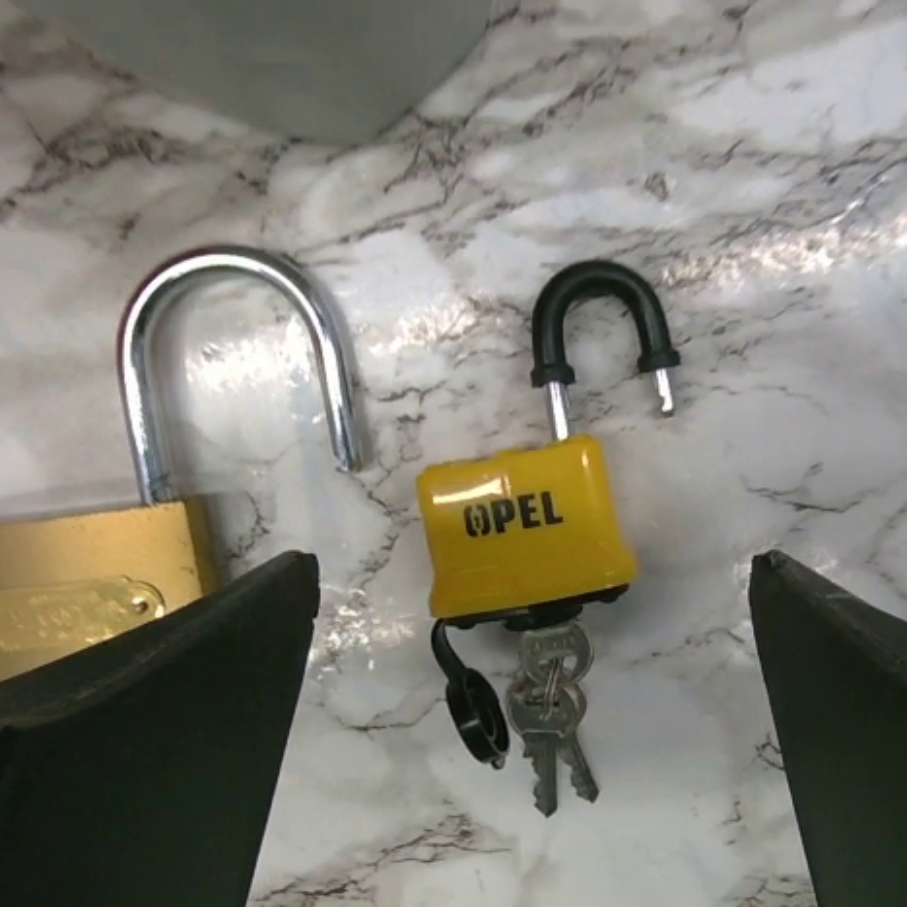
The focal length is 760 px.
TCP lateral offset to the silver shackle at (206,263): left: 80 millimeters
TCP lateral offset to the padlock at (43,587): left: 123 millimeters
remaining end effector advance to the silver shackle at (206,263): 76 millimeters
forward TCP travel left to the padlock at (43,587): 18 millimeters
